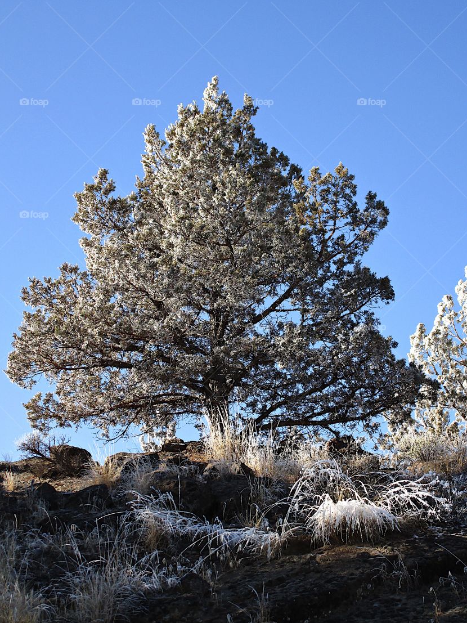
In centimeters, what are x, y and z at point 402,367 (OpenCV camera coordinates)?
(365, 122, 1409)

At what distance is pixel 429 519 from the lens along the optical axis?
24.8ft

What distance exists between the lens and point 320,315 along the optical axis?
45.8 ft

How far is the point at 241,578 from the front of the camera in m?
6.26

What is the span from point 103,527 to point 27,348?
802cm

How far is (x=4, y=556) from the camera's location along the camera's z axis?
6.58 metres

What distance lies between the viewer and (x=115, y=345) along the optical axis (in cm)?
1446

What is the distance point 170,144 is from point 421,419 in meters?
12.5

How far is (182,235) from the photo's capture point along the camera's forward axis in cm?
1401

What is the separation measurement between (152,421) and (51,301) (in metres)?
3.65

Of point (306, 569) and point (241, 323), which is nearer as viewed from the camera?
point (306, 569)

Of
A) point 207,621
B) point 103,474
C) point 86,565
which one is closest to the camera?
point 207,621

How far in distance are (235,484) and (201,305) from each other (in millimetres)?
6600

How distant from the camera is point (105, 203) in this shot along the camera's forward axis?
15.3m

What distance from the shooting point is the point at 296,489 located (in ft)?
27.3

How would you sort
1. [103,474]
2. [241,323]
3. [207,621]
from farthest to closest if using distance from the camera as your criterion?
[241,323] > [103,474] > [207,621]

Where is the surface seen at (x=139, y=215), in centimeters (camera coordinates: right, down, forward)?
(-223, -227, 1548)

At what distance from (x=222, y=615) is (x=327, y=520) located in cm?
190

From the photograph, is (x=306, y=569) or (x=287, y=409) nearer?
(x=306, y=569)

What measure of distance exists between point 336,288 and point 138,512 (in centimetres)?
799

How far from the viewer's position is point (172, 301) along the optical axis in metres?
13.5

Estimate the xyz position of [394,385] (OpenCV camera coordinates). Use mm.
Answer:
(3499, 1610, 14144)

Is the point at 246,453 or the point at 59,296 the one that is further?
the point at 59,296
